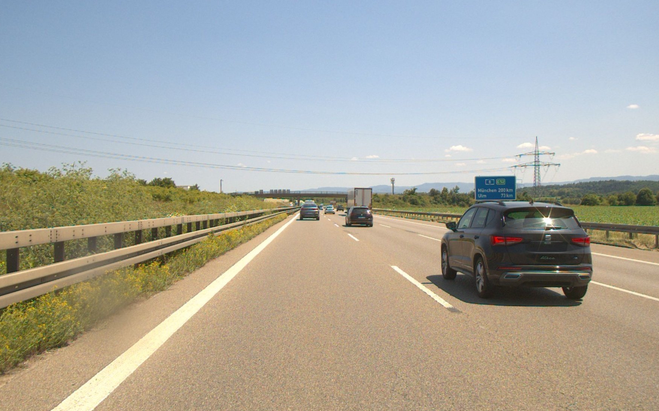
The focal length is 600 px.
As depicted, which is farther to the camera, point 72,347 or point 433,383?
point 72,347

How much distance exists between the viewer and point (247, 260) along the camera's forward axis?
16.2 meters

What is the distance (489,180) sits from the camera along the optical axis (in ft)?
172

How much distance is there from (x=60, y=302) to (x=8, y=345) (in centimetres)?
127

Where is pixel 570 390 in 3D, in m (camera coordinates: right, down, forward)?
(2.00, 1.47, 5.06)

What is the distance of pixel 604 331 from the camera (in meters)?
7.47

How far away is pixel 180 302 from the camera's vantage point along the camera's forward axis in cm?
927

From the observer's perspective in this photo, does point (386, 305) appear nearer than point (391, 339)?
No

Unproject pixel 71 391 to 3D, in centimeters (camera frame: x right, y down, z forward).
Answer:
(-207, 143, 486)

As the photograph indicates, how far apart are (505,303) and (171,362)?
5.32m

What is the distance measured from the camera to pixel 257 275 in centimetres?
1301

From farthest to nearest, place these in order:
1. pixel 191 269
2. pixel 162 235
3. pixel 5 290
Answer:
pixel 162 235, pixel 191 269, pixel 5 290

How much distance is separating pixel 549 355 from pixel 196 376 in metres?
3.54

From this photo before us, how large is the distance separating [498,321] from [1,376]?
580cm

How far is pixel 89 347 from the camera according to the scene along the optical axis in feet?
20.6

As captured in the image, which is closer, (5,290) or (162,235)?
(5,290)

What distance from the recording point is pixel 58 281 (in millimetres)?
7410

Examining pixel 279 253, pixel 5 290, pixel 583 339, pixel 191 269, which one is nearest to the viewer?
pixel 5 290

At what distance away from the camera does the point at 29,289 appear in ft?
21.8

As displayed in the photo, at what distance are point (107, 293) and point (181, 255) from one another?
6762 mm

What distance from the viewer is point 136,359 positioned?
230 inches

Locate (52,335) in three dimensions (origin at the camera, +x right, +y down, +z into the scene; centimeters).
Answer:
(-281, 126, 612)

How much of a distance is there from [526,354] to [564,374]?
2.52 feet
